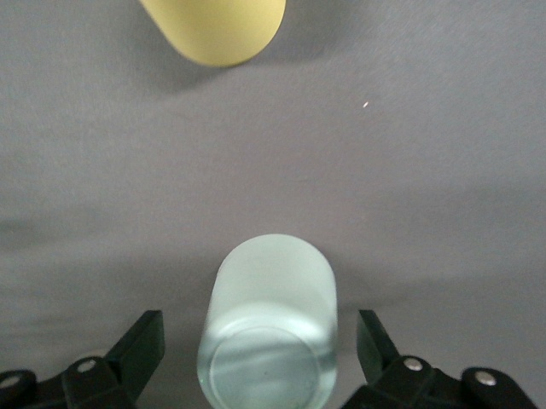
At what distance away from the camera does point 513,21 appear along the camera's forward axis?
0.18 meters

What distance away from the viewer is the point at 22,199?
0.20 meters

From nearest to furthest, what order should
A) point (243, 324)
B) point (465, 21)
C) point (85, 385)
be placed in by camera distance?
point (85, 385)
point (243, 324)
point (465, 21)

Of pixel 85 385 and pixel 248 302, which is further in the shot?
pixel 248 302

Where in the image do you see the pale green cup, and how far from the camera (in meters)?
(269, 319), 0.128 meters

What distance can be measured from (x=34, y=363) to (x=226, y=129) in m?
0.20

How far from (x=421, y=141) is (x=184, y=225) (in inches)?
5.99

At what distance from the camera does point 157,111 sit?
0.642 ft

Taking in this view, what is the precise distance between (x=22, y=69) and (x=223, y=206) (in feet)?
0.47

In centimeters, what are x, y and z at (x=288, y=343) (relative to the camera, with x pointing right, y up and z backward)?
(0.5, -5.4, -12.8)

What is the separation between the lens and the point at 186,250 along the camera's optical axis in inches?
8.17

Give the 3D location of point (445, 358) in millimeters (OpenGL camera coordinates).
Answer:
(112, -100, -215)

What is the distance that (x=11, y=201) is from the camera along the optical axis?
20.5 centimetres

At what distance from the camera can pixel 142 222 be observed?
205 millimetres

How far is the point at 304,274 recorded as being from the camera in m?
0.17

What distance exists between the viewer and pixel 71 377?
3.97 inches

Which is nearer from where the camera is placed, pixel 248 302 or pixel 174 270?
pixel 248 302

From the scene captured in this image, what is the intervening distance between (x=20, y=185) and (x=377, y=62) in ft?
0.75
